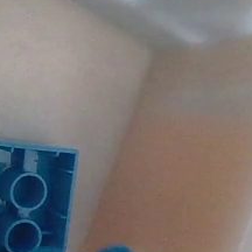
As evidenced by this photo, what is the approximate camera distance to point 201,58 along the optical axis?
0.173 metres

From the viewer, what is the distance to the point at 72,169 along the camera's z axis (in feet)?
0.512

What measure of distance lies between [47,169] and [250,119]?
0.069 meters

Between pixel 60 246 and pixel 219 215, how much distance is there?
0.056 metres

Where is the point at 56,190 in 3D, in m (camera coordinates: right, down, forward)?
(-0.025, 0.023, 0.158)

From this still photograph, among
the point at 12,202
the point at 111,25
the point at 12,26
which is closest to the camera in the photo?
the point at 12,202

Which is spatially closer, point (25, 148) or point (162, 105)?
point (25, 148)

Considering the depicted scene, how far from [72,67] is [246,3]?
2.77 inches

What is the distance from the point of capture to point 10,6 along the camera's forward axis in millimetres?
168

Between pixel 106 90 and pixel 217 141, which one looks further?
pixel 106 90

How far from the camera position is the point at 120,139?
195mm

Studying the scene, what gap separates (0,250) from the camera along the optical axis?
14.6 cm

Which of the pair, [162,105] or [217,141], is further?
[162,105]

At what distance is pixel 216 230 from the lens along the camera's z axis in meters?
0.136

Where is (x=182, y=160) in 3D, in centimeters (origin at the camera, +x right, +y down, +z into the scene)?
(2.0, 1.2, 16.1)

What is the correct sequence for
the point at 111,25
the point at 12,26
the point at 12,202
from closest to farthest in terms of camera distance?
the point at 12,202
the point at 12,26
the point at 111,25

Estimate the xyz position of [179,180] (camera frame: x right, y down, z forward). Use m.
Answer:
(0.018, 0.019, 0.158)

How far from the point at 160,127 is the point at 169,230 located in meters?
0.043

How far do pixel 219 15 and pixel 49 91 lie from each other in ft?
0.224

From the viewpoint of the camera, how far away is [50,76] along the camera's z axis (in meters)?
0.178

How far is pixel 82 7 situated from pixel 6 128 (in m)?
0.057

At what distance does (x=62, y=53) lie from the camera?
7.08 inches

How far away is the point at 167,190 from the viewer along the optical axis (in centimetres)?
16.1
